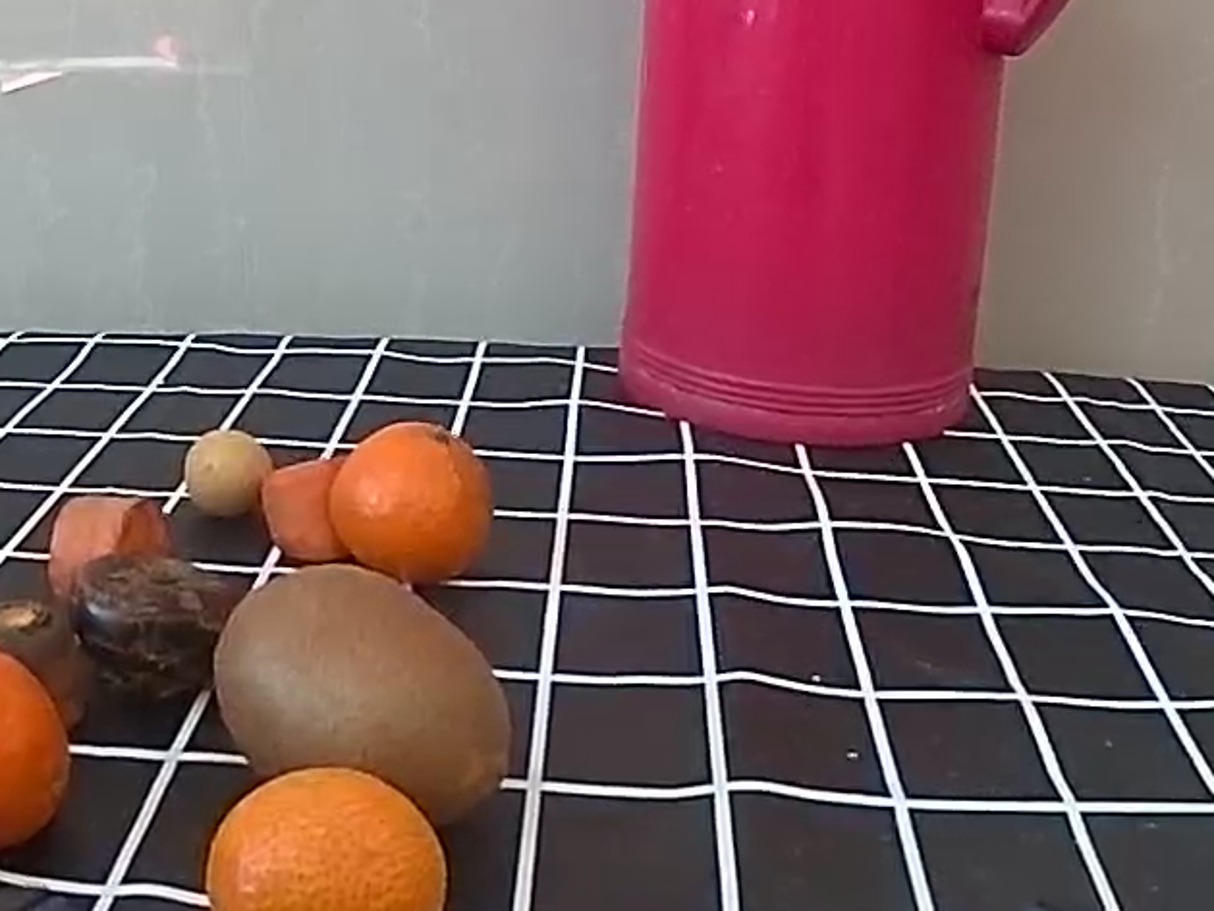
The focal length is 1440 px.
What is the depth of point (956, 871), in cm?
27.8
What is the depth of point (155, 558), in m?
0.34
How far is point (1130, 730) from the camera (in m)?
0.33
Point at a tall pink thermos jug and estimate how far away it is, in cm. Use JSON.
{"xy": [836, 16], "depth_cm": 44.5}
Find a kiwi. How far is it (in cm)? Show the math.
Pixel: (332, 670)
Edge pixels: (221, 642), (509, 731)
Apparent size = √((509 − 221)² + (731 − 642)²) = 301 px
Real size ≈ 6.0 cm
Depth = focal length × real size ÷ apparent size = 1440 × 6.0 ÷ 301 = 28.7 cm
